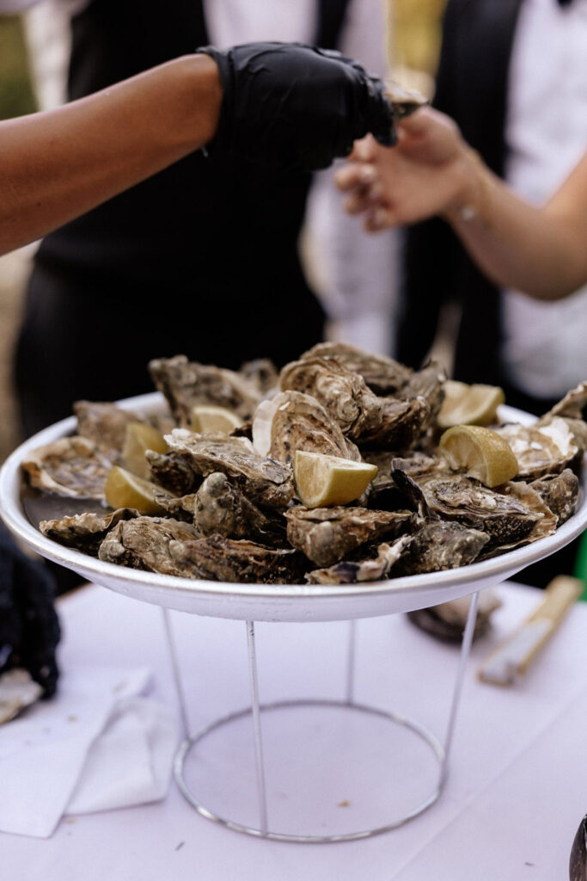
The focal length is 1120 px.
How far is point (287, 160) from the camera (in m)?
0.965
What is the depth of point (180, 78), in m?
0.889
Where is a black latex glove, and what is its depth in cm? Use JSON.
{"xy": [296, 105], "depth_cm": 91.4}
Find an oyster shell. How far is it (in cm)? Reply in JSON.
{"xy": [467, 504], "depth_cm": 80.9}
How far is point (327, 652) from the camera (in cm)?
111.0
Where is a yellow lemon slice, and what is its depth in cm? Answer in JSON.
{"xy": [329, 478], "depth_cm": 75.9}
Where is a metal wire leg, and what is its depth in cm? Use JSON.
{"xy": [257, 729], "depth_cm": 84.9}
